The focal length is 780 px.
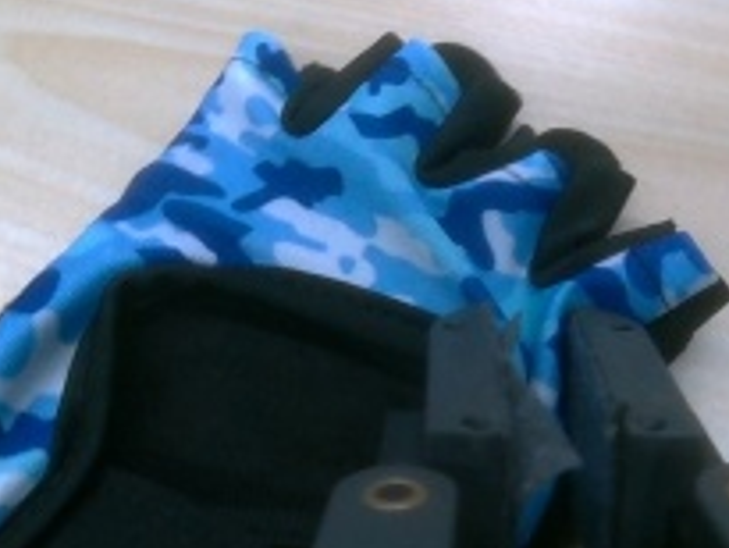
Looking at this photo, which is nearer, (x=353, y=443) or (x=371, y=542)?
(x=371, y=542)

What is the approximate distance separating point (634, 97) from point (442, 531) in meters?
0.103

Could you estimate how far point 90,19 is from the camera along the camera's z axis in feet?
0.534

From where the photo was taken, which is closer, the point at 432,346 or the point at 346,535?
the point at 346,535

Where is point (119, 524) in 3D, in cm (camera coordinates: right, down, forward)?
(-2.8, 2.9, 9.0)

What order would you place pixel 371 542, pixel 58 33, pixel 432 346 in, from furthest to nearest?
pixel 58 33 → pixel 432 346 → pixel 371 542

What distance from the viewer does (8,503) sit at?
9.1 cm

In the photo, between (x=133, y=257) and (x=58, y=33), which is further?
(x=58, y=33)

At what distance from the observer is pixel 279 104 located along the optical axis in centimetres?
10.8

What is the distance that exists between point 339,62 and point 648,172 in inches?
2.41

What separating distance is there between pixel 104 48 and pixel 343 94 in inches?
2.84

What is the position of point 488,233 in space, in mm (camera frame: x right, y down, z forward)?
(16, -5, 98)

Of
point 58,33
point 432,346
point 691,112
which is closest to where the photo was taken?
point 432,346

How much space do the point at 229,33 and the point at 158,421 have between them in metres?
0.088

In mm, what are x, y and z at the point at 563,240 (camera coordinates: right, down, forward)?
(26, -4, 98)

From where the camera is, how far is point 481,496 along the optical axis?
71 millimetres

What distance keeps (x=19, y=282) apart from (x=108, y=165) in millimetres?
26

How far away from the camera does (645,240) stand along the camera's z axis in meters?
0.094

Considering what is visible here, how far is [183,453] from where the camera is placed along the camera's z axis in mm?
94

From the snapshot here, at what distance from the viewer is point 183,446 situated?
9.4 centimetres

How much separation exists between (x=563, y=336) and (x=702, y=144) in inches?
2.36

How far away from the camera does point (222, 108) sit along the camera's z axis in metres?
0.108

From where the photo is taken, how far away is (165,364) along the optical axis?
9.8 cm
